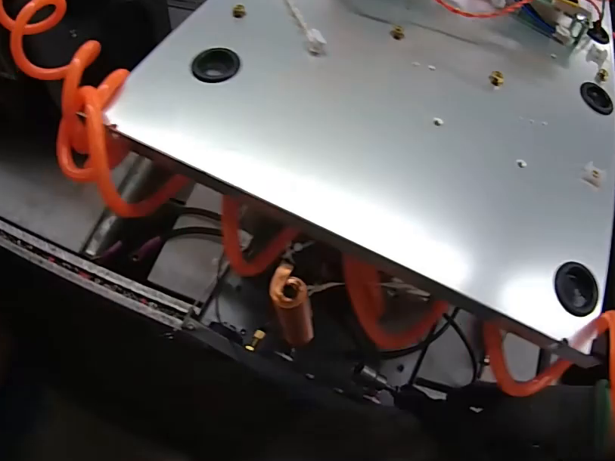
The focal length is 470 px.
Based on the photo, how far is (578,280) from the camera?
0.712 feet

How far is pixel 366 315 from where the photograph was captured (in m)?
0.23

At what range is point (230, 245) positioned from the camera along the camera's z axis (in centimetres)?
23.1

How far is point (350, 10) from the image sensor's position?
0.980 ft
